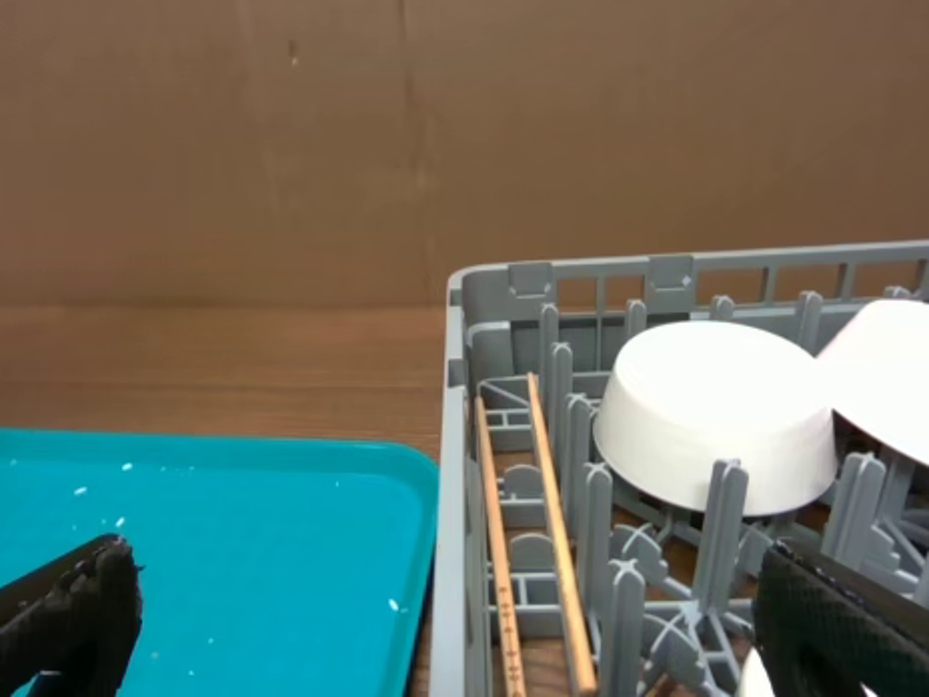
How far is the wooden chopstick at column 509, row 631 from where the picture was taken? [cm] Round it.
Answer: 27
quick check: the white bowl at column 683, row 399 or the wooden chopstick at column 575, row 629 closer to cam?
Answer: wooden chopstick
